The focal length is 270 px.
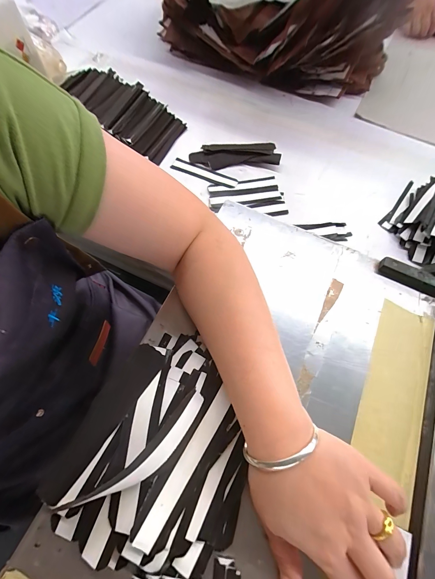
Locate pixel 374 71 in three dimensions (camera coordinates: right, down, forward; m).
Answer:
(0.370, -0.516, 0.642)

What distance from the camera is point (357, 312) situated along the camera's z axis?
1.001ft

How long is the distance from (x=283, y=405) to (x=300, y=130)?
58.8cm

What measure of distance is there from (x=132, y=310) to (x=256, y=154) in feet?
1.312

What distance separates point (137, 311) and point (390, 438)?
38.3 centimetres

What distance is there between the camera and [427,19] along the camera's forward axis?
671mm

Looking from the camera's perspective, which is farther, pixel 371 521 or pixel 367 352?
pixel 367 352

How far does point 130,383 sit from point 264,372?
299 millimetres

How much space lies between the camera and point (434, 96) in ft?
2.095

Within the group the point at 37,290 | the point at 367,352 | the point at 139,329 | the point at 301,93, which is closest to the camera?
the point at 37,290

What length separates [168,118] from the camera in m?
0.596

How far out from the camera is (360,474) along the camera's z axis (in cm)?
20.0

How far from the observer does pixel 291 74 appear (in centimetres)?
64.8

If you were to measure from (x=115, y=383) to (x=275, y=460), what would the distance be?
314mm

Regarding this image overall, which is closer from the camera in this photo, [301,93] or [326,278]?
[326,278]

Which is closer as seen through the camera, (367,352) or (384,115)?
(367,352)

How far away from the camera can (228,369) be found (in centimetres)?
22.7

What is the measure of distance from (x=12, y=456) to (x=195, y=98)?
0.763m

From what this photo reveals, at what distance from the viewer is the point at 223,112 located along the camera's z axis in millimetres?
632

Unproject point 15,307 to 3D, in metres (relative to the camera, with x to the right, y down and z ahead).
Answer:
(-0.145, 0.013, 0.195)

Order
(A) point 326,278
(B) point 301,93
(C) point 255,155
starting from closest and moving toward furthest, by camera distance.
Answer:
(A) point 326,278 → (C) point 255,155 → (B) point 301,93

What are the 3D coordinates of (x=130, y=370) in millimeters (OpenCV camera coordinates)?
(-139, 130, 436)

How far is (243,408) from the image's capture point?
0.210 m
